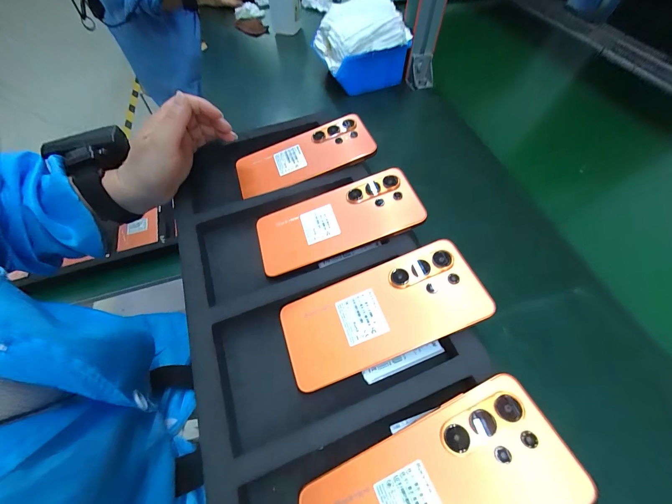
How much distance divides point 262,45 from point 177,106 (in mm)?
505

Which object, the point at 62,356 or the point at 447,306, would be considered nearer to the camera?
the point at 62,356

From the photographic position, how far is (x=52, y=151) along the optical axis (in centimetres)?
28.1

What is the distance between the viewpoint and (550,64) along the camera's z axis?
41.98 inches

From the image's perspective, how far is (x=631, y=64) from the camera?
589 mm

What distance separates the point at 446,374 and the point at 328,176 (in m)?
0.237

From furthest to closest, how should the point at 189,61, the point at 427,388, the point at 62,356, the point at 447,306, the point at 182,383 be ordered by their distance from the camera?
the point at 189,61
the point at 182,383
the point at 447,306
the point at 427,388
the point at 62,356

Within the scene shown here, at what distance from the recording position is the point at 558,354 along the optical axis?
0.253 meters

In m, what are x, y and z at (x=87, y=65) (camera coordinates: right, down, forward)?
(-0.783, -0.587, 0.888)

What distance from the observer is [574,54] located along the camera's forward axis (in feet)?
3.372

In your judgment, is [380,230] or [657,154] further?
[657,154]

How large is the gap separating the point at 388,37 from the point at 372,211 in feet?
0.979

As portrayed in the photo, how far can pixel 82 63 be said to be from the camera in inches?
34.76

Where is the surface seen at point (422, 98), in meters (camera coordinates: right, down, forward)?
(0.142, -0.252, 0.465)

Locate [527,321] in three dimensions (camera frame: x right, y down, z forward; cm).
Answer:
(18.0, 6.6, 26.6)

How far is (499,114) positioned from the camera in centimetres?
126.2

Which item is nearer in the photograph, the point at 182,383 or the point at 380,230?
the point at 380,230

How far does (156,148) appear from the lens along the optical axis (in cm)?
27.2

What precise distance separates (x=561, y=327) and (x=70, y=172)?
19.55 inches

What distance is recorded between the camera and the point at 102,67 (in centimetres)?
90.9

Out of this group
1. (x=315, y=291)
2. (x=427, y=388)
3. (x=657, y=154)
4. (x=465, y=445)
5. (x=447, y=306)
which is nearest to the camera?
(x=465, y=445)

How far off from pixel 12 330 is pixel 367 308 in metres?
0.217

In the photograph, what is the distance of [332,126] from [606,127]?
1.498 meters
